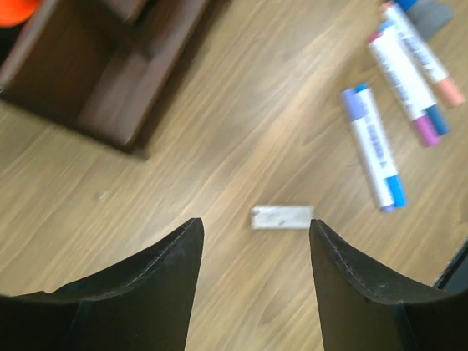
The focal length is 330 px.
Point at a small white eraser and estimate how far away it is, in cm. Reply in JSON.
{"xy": [283, 218], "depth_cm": 29.9}
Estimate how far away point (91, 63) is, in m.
0.239
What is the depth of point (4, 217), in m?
0.297
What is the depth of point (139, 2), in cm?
22.5
